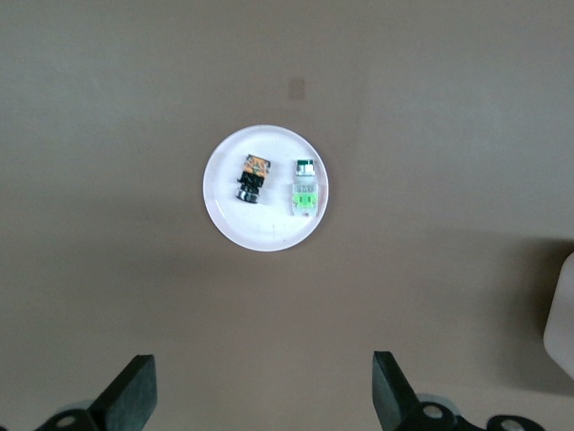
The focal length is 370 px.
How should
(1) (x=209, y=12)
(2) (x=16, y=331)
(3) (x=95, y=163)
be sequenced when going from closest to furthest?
(1) (x=209, y=12) < (3) (x=95, y=163) < (2) (x=16, y=331)

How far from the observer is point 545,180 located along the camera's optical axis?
537mm

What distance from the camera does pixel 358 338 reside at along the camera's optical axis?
0.59 m

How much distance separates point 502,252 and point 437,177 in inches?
6.18

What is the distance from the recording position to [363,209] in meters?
0.56

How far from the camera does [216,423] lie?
2.042 ft

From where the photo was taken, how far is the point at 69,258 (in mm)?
586

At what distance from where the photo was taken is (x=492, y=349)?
0.58 metres

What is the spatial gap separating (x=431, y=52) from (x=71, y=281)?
2.133ft

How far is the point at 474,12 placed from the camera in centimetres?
50.6

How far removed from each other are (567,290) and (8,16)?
0.89 m

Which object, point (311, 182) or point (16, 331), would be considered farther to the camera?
point (16, 331)

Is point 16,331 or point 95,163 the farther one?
point 16,331

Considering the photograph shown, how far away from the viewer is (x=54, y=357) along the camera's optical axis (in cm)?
61.5

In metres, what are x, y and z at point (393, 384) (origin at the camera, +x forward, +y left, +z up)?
(0.120, -0.035, -0.056)

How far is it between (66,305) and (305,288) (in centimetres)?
39.4

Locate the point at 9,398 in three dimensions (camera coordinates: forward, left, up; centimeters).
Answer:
(63.1, 48.0, -31.7)

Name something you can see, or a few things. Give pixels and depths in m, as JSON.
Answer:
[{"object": "plate", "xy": [268, 233], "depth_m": 0.566}]
